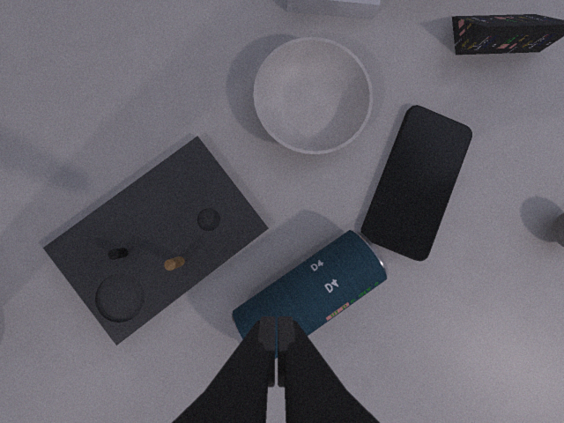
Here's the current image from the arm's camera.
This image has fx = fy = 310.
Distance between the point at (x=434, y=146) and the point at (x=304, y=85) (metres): 0.141
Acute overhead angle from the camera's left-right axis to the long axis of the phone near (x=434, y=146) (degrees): 68
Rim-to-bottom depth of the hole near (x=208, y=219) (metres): 0.006
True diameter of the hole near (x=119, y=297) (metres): 0.043
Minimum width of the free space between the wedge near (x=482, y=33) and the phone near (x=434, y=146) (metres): 0.069
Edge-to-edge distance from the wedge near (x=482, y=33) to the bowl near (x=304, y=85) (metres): 0.107
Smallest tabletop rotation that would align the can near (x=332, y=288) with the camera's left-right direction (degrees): 34
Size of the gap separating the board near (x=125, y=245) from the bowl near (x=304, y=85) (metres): 0.054
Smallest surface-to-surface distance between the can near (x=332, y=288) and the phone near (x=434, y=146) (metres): 0.007
